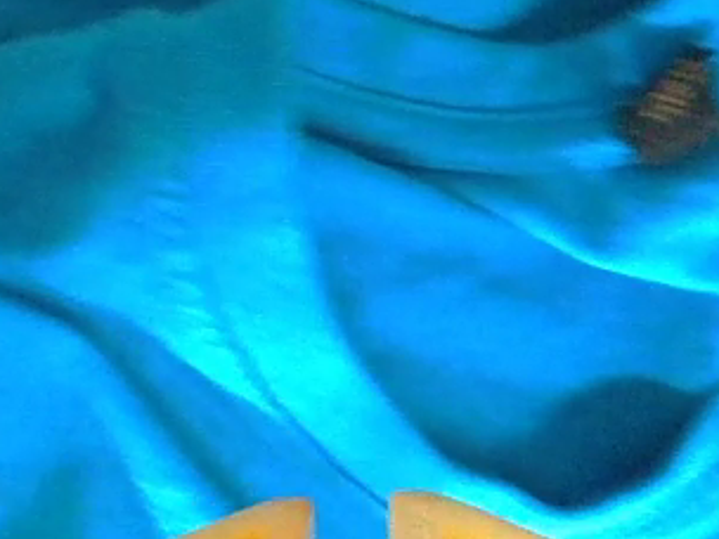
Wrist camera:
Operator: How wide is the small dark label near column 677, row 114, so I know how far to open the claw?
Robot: ~1.6 centimetres
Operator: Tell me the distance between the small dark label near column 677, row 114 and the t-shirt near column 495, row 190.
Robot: ~3.1 centimetres
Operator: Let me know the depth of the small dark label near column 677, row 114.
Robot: ~14.4 centimetres
